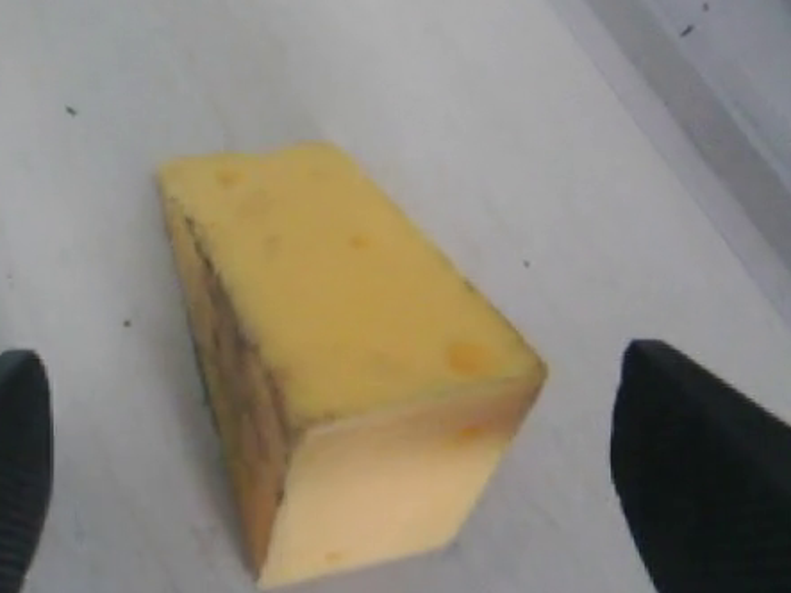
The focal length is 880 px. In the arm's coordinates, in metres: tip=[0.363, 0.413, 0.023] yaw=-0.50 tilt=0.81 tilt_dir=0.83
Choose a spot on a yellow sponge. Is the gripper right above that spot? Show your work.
Yellow sponge: at (345, 350)
Where the gripper would land: (336, 404)
Error right in the picture ≈ -0.002 m
Error up in the picture ≈ 0.004 m
Picture right, in the arm's axes = (cos(yaw), sin(yaw)) = (cos(-0.50), sin(-0.50)) = (0.878, -0.479)
Picture up, in the arm's axes = (-sin(yaw), cos(yaw)) = (0.479, 0.878)
Move = error right · picture right + error up · picture up = -0.002 · (0.878, -0.479) + 0.004 · (0.479, 0.878) = (0.000, 0.004) m
Goal = tip + move = (0.363, 0.413) + (0.000, 0.004) = (0.363, 0.417) m
Length of the move = √(0.000² + 0.004²) = 0.004 m
Lined up (within 0.02 m)? 0.004 < 0.02, so yes
